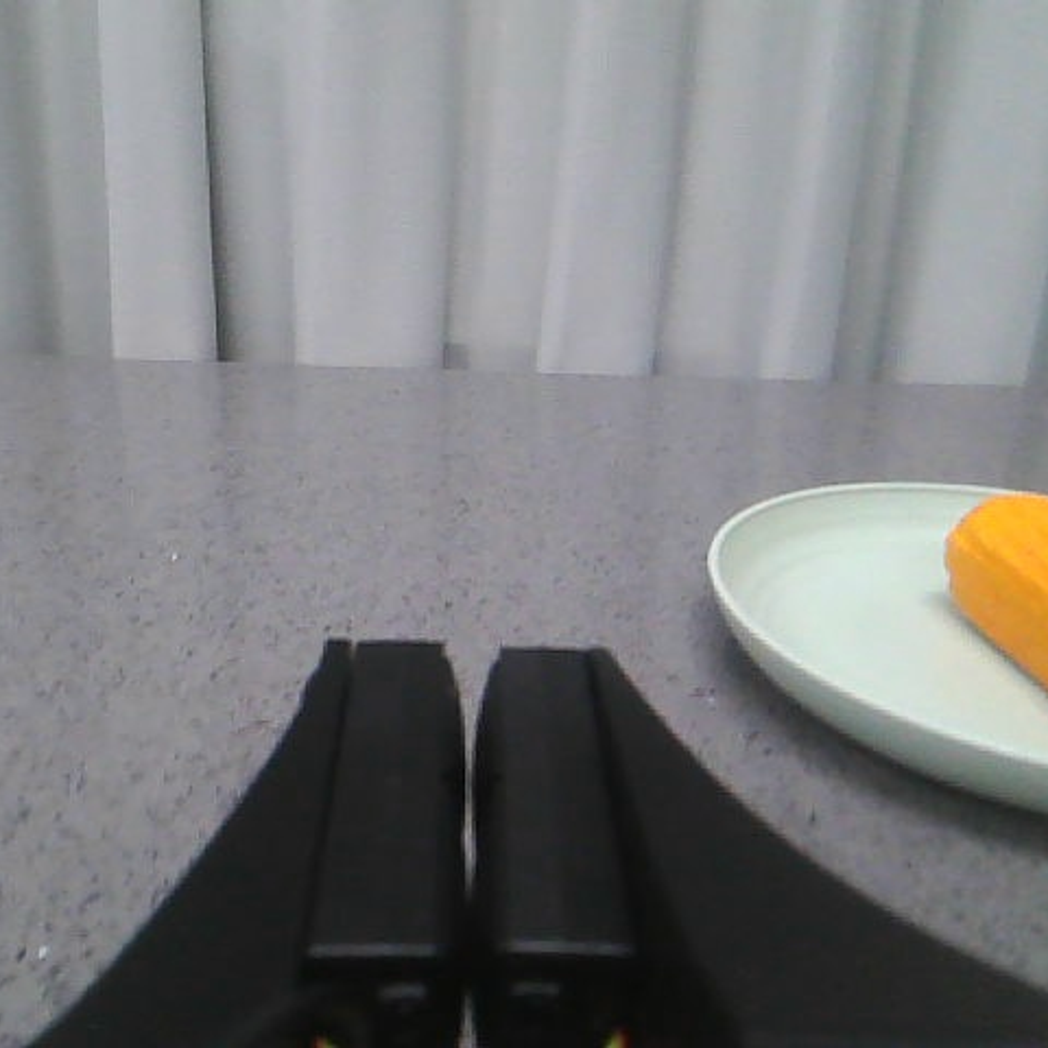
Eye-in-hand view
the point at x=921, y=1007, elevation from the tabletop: 120 millimeters
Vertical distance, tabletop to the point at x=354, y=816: 115 millimeters
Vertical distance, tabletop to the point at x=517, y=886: 112 millimeters
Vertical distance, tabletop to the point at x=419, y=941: 114 millimeters
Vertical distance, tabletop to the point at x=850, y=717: 16 millimeters
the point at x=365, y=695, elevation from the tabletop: 114 millimeters
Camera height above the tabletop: 167 millimeters
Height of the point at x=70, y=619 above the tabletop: 0 millimeters
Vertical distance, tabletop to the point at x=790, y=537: 17 millimeters
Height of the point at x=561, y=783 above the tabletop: 113 millimeters
